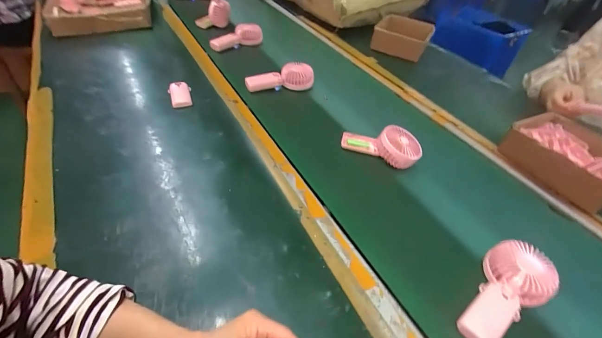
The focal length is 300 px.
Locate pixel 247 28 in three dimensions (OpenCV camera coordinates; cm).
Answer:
(-17.6, -46.4, 100.4)

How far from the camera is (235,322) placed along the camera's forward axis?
0.319 meters

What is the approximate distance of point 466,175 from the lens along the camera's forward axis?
2.503 ft

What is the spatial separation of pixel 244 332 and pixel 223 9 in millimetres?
1120

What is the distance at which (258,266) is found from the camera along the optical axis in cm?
44.3

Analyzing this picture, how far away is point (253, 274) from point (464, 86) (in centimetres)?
87.9

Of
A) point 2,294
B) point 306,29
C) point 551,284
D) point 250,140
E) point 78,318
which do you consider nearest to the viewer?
point 2,294

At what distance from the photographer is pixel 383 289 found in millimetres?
427

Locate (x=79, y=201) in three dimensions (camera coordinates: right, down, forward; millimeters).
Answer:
(-376, 55, 517)

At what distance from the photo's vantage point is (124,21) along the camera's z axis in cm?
98.5

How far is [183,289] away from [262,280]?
0.106 meters

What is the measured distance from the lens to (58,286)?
331 millimetres

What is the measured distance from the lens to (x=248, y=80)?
2.582 ft

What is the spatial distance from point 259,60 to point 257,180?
1.913ft

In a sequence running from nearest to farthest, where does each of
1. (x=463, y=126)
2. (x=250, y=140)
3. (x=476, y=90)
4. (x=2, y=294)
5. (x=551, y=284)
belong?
(x=2, y=294) < (x=551, y=284) < (x=250, y=140) < (x=463, y=126) < (x=476, y=90)

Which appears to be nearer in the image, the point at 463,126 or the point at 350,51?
the point at 463,126

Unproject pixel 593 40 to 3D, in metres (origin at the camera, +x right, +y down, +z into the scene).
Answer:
(0.843, -0.371, 0.878)

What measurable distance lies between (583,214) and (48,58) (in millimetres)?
1354

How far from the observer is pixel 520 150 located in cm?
64.8

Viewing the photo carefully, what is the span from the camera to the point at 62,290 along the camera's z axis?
33.1 cm

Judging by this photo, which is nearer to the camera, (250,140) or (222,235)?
(222,235)

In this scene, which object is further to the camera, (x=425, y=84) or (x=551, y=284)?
(x=425, y=84)

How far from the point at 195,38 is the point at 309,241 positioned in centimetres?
88.6
